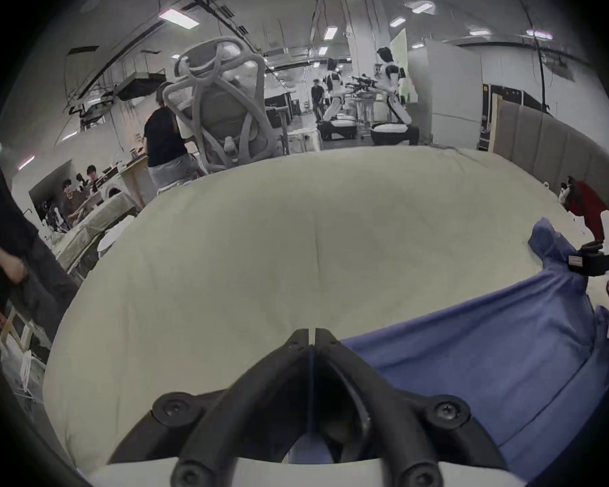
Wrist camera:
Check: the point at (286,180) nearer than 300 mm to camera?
no
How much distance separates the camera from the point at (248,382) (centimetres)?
6.1
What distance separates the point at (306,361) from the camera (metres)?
0.084
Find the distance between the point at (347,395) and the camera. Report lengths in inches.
2.4
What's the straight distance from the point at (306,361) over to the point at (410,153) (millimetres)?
846
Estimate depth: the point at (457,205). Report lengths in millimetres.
343
